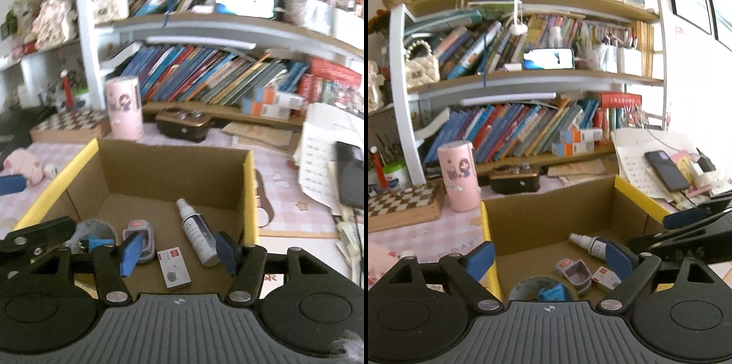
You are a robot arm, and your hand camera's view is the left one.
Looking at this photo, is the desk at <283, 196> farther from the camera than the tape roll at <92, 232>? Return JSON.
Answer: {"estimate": true}
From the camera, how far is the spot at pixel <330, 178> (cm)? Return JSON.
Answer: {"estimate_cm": 35.0}
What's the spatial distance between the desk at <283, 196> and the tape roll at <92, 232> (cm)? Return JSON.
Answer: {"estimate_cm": 33.3}
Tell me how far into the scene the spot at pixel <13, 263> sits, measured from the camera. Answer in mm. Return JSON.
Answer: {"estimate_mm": 77}
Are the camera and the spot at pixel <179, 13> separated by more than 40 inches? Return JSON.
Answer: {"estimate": false}
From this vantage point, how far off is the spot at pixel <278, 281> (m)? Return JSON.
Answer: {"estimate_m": 0.237}
